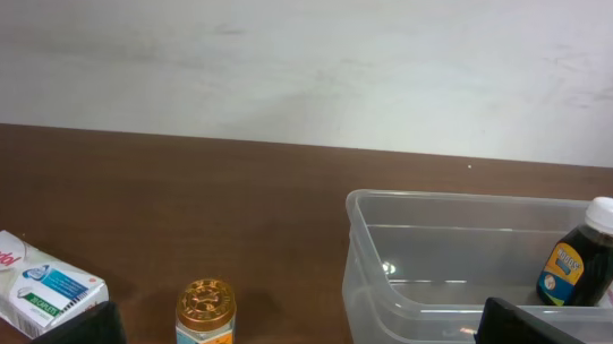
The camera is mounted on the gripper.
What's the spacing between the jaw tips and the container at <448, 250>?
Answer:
Estimated at 11.3 inches.
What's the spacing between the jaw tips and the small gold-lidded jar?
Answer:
Estimated at 6.7 inches.
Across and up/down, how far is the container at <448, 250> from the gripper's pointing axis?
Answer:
You'd move 5.3 inches to the right and 5.2 inches down.
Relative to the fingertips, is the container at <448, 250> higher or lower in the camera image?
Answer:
The container at <448, 250> is higher in the camera image.
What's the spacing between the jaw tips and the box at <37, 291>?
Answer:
Estimated at 9.9 inches.
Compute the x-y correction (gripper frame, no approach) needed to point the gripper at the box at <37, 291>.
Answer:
Aligning the claw with the box at <37, 291> in the gripper's frame takes 7.4 inches to the left and 4.1 inches down.
